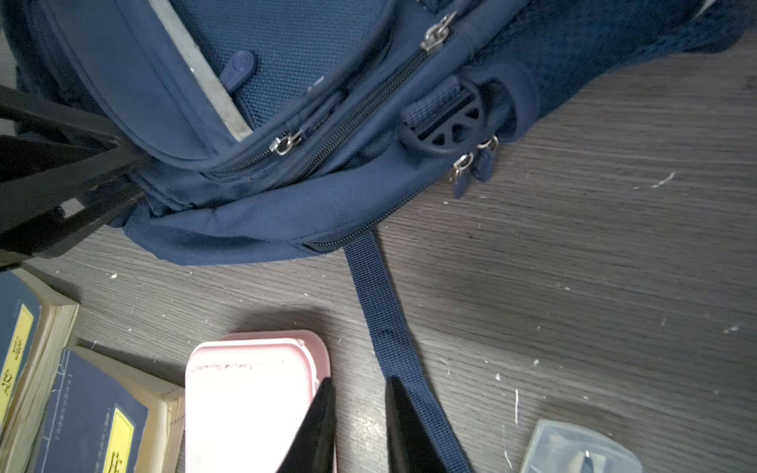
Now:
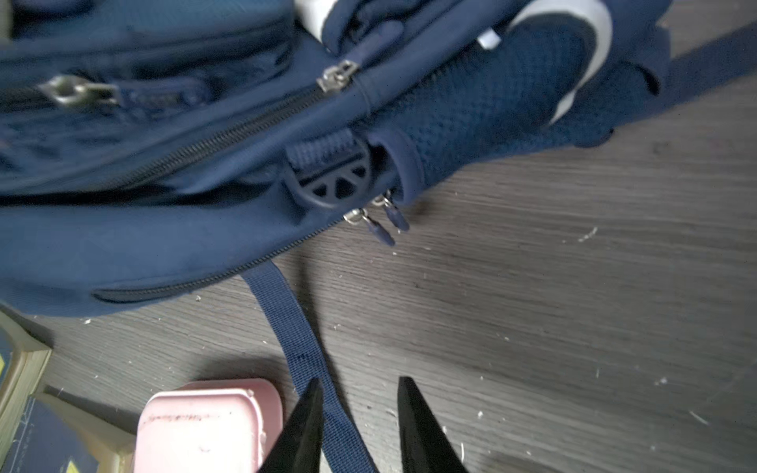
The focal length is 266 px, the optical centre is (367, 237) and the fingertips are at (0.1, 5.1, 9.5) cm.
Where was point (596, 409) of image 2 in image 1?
[659, 356]
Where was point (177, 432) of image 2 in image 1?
[228, 379]
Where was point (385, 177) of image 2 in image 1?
[498, 114]
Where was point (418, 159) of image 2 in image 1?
[536, 86]
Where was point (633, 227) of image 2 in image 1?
[717, 171]
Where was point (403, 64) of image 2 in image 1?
out of view
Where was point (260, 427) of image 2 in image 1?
[313, 374]
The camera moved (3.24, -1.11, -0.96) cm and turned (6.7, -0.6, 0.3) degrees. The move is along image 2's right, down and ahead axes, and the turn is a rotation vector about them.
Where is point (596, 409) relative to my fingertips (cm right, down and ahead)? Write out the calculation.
In image 1: (659, 356)
Lens distortion: small
Without the rotation = (659, 356) rotated by (-6.7, 0.6, -0.3) degrees = (685, 396)
Parallax in x = 685 - 596 = 89 px
Pixels from centre = 685 - 367 = 318 px
Depth = (focal length × move right - pixels from centre × move ahead) / parallax = (266 × 3.24 - 318 × (-0.96)) / 89 = (861.84 - (-305.28)) / 89 = 1167.12 / 89 = 13.1 cm
Right of the camera ≈ 11.4 cm
Down from the camera ≈ 7.9 cm
Offset = (right, down, depth) - fingertips = (11.4, 7.9, 13.1) - (0.1, 5.1, 9.5) = (11.3, 2.8, 3.6) cm
If I closed now, would that point be between the fingertips? no
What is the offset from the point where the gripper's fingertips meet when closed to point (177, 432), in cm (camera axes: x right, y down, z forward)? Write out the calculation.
In image 1: (228, 379)
Lens distortion: small
Without the rotation = (228, 379) rotated by (-6.7, 0.6, -0.3) degrees = (222, 422)
Parallax in x = 222 - 177 = 45 px
Pixels from centre = 222 - 367 = -145 px
Depth = (focal length × move right - pixels from centre × move ahead) / parallax = (266 × 3.24 - (-145) × (-0.96)) / 45 = (861.84 - 139.2) / 45 = 722.64 / 45 = 16.1 cm
Right of the camera ≈ -11.6 cm
Down from the camera ≈ 11.1 cm
Offset = (right, down, depth) - fingertips = (-11.6, 11.1, 16.1) - (0.1, 5.1, 9.5) = (-11.7, 6.0, 6.6) cm
If I closed now, would that point be between the fingertips? no
